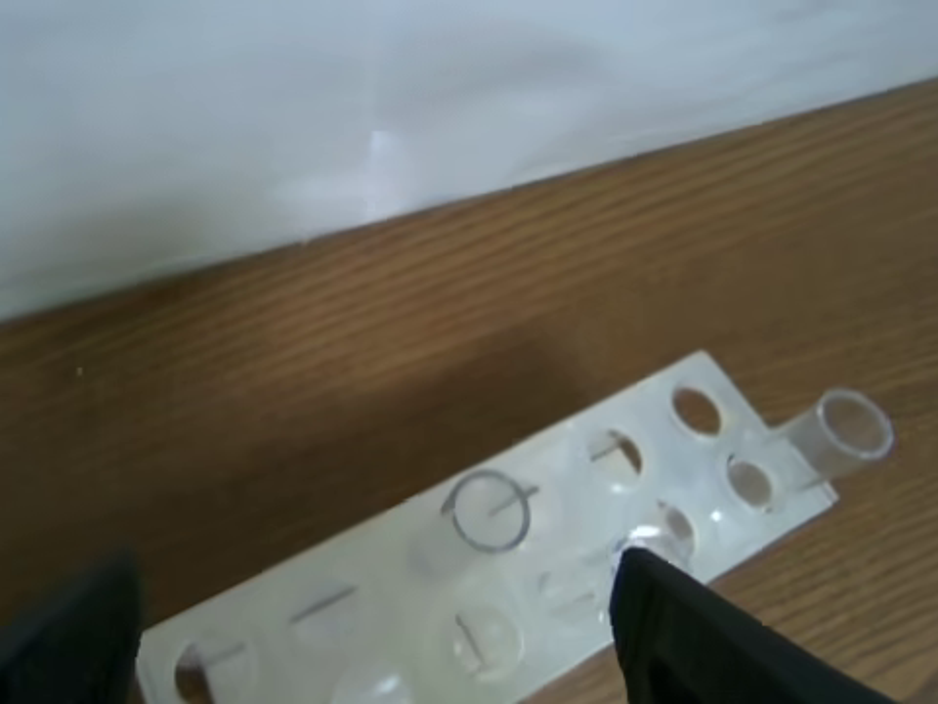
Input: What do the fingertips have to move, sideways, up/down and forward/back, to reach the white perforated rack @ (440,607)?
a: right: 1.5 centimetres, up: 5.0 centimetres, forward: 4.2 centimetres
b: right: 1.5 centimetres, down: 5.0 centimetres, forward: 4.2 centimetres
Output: b
